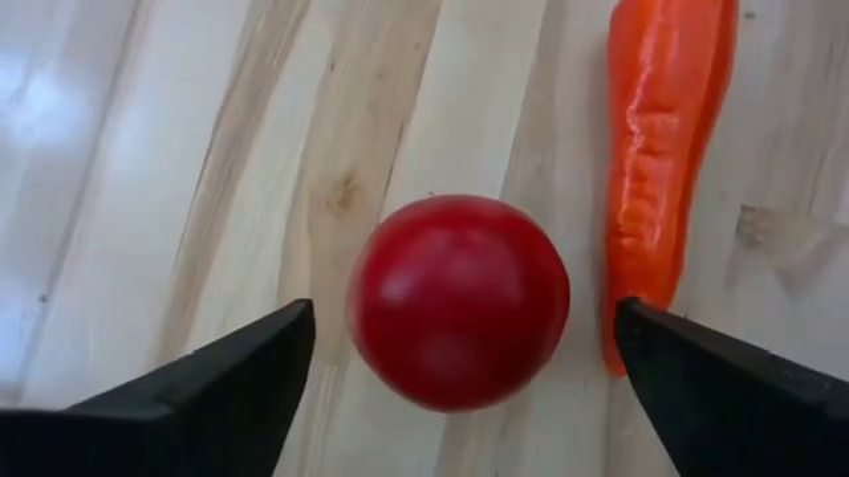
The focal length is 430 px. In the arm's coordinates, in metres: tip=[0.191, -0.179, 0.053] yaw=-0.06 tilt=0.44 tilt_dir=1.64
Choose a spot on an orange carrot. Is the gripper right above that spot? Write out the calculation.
Orange carrot: at (670, 44)
Spot straight below the gripper: (467, 316)
Error right in the image ≈ 0.066 m
Error up in the image ≈ 0.085 m
Image right, in the arm's axes = (cos(yaw), sin(yaw)) = (cos(-0.06), sin(-0.06)) = (0.998, -0.060)
Image up, in the arm's axes = (-sin(yaw), cos(yaw)) = (0.060, 0.998)
Move = error right · image right + error up · image up = 0.066 · (0.998, -0.060) + 0.085 · (0.060, 0.998) = (0.071, 0.081) m
New position = tip + move = (0.191, -0.179) + (0.071, 0.081) = (0.262, -0.098) m
Length of the move = √(0.071² + 0.081²) = 0.108 m
Lined up (within 0.02 m)? 0.108 ≥ 0.02, so no
